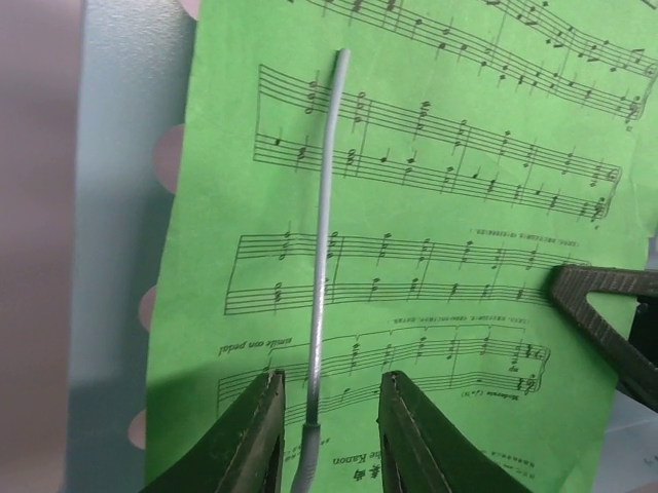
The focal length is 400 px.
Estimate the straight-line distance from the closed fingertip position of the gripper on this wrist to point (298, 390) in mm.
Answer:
38

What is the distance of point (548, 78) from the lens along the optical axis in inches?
5.72

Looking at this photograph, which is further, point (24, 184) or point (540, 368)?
point (540, 368)

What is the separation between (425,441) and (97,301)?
0.092 meters

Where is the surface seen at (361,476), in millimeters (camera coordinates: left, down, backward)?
(-14, 93, -165)

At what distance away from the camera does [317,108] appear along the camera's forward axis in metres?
0.111

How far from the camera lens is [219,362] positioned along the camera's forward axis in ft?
0.369

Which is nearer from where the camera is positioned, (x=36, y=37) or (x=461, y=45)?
(x=36, y=37)

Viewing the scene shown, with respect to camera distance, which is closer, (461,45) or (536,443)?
(461,45)

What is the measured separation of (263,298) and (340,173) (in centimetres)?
4.3

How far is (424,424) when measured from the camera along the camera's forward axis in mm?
66

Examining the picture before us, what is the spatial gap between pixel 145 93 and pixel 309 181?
0.047 m

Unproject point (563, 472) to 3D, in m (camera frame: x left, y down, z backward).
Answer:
(-0.116, 0.109, -0.195)

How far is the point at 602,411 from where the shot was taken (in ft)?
0.628

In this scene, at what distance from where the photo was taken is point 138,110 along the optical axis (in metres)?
0.098

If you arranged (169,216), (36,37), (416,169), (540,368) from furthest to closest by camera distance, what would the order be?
(540,368) > (416,169) > (169,216) > (36,37)

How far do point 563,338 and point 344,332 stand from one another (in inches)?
4.40

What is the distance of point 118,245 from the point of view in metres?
0.106

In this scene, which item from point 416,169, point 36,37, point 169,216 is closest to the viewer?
point 36,37

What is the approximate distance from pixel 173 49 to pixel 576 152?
15.3cm

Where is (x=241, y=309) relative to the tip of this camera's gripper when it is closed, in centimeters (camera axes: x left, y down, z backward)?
(2.4, -1.8, -1.6)

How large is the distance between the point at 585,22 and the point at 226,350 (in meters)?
0.166

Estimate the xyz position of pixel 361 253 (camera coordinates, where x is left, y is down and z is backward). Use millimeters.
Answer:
(-11, 1, -132)

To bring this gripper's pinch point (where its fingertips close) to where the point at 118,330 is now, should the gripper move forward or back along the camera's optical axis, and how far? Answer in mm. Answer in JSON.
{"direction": "forward", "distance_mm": 18}

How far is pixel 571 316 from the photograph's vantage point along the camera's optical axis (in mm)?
175

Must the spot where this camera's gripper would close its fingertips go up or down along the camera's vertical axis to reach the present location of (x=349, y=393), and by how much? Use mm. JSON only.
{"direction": "down", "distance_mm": 19}

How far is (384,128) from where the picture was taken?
123 mm
